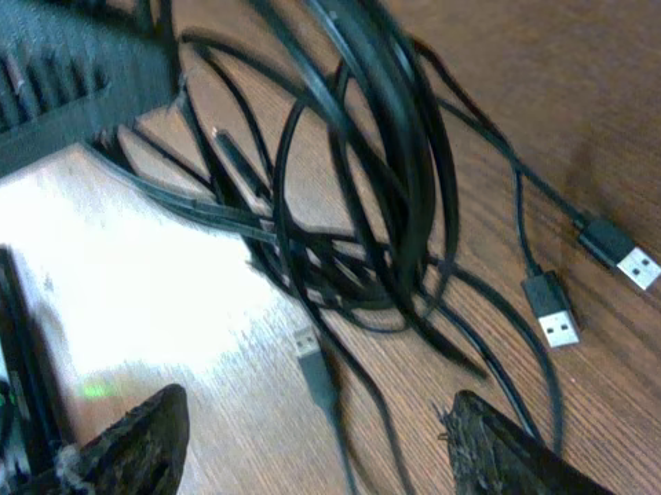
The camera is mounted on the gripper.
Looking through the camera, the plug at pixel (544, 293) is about 0.181m away.
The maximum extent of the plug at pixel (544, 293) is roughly 0.029m.
